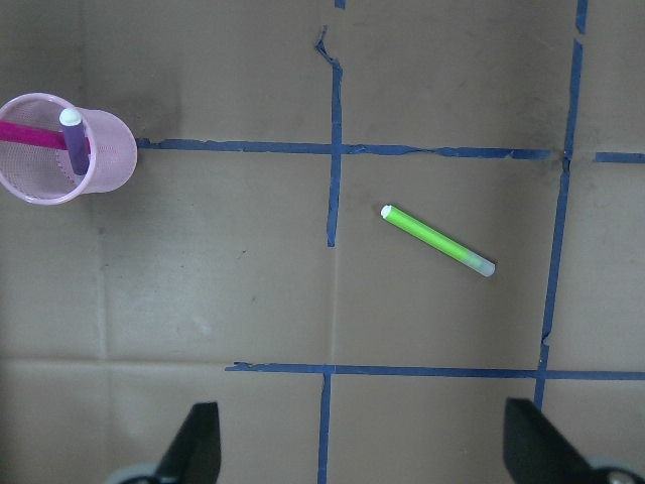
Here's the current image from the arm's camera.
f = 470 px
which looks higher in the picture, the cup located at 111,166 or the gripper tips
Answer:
the cup located at 111,166
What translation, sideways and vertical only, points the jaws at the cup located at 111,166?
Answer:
left by 20.4cm and up by 10.1cm
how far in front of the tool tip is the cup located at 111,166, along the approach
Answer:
27.0cm
